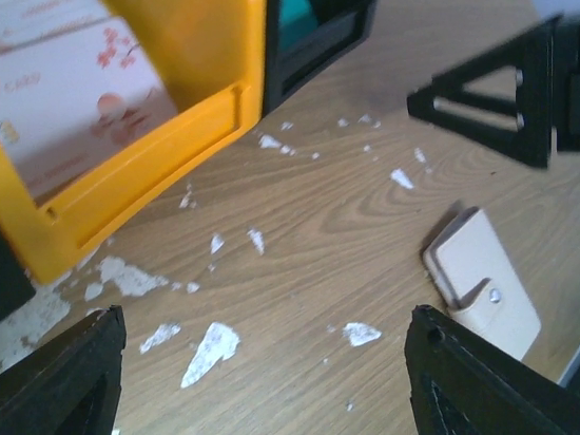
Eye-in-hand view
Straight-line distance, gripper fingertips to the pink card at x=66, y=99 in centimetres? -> 13.3
